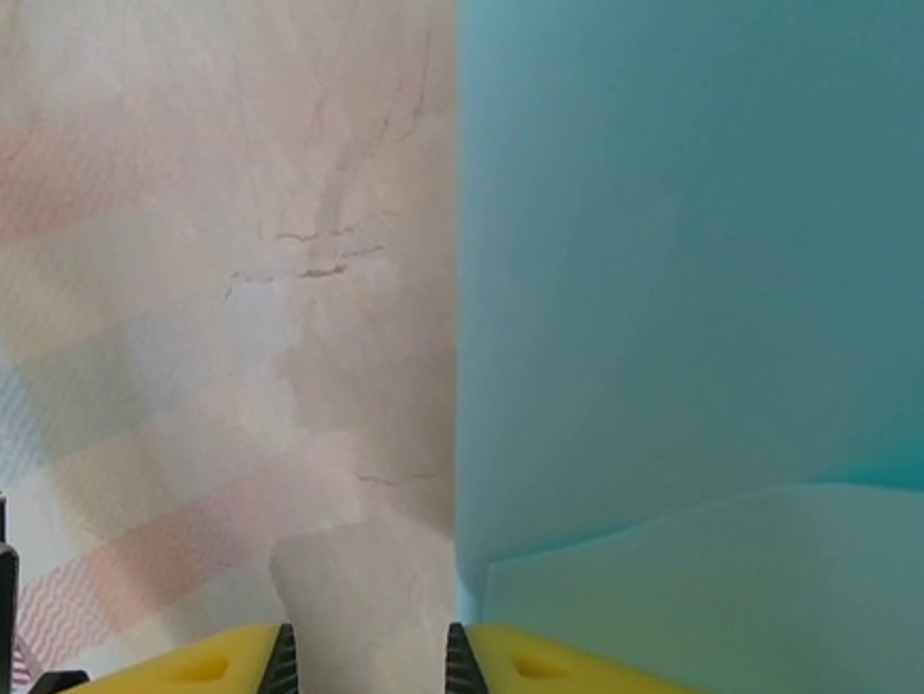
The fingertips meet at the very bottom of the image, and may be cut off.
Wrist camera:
The camera sees the thin turquoise paper sheet at pixel (759, 90) at a depth of five centimetres.
Seen from the wrist camera, the thin turquoise paper sheet at pixel (759, 90) is offset from the fingertips by two centimetres right.
